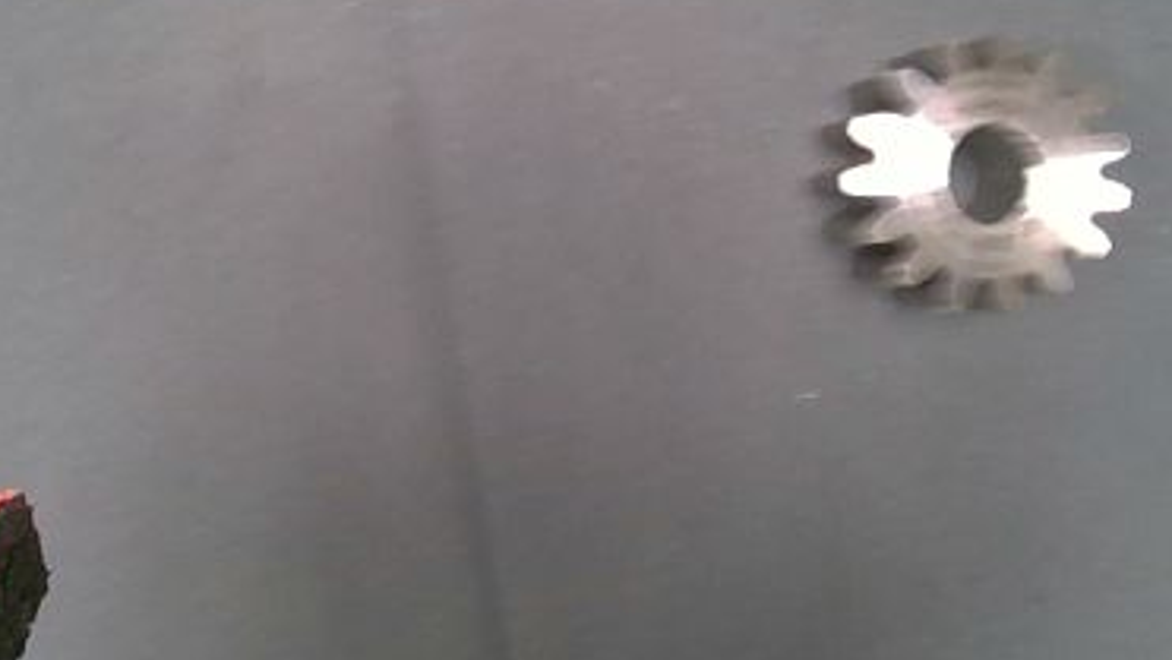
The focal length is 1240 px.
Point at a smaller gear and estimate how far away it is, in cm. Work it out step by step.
Pixel: (984, 187)
Edge pixels: (984, 42), (984, 307)
Span in pixels = 307 - 42 = 265 px
Actual span ≈ 4.4 cm
Depth = focal length * actual span / span in pixels = 1240 * 4.4 / 265 = 20.6 cm
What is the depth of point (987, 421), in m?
0.218
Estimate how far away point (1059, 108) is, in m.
0.192
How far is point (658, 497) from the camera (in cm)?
21.6
